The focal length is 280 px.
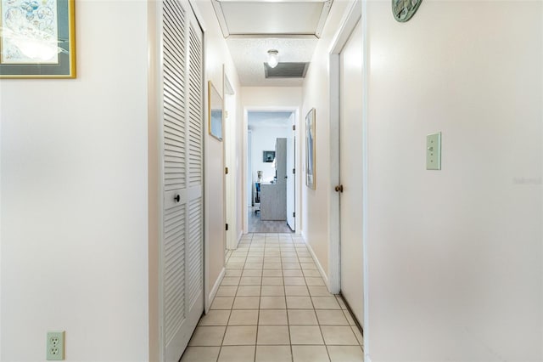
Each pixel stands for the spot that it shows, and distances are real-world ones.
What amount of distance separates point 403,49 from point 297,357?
161cm

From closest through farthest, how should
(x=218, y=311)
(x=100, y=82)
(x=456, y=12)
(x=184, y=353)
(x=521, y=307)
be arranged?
1. (x=521, y=307)
2. (x=456, y=12)
3. (x=100, y=82)
4. (x=184, y=353)
5. (x=218, y=311)

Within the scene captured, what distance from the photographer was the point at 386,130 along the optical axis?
1226mm

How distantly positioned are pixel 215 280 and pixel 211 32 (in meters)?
2.08

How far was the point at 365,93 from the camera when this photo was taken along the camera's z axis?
1448 mm

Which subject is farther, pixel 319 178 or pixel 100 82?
pixel 319 178

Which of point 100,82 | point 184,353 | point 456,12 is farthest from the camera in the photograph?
point 184,353

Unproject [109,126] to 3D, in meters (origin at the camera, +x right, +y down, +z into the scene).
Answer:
(-0.66, -0.22, 1.13)

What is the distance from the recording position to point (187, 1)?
163cm

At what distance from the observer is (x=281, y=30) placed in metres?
2.64

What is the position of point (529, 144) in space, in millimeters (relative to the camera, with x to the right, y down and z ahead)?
(521, -73, 559)

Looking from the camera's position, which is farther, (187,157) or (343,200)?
(343,200)

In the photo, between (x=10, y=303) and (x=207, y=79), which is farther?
(x=207, y=79)

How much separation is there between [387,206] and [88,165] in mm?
1277

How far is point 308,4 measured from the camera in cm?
221

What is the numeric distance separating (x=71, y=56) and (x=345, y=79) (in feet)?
5.81

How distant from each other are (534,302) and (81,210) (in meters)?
1.44

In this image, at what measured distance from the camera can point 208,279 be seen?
207 centimetres

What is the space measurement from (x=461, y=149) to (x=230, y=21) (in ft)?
7.77

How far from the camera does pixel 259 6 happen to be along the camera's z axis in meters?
2.25

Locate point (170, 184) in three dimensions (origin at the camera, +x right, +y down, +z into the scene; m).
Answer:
(-0.50, 0.02, 1.36)

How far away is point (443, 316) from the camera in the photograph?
85 cm

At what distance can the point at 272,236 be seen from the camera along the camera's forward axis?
14.6 feet
